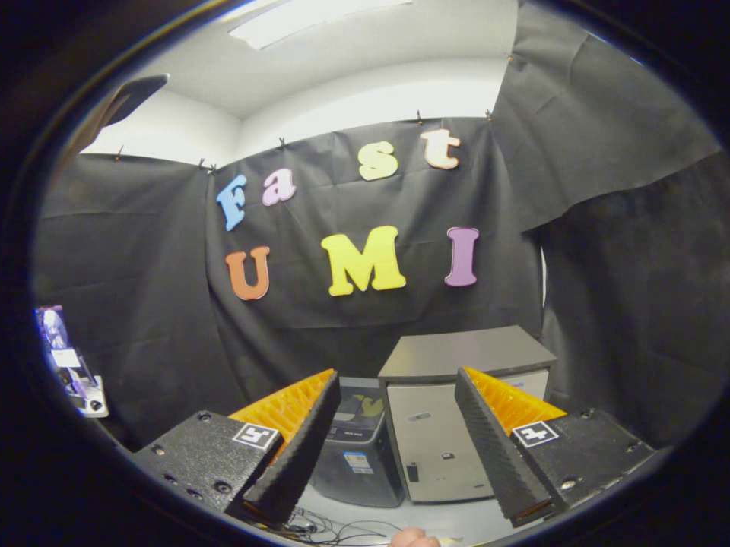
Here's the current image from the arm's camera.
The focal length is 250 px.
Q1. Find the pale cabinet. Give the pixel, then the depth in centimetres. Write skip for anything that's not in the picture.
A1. (452, 425), 41.9 cm

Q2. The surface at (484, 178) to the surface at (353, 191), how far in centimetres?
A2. Looks like 60.6 cm.

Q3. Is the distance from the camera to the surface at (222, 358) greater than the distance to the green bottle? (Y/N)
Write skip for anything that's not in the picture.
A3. skip

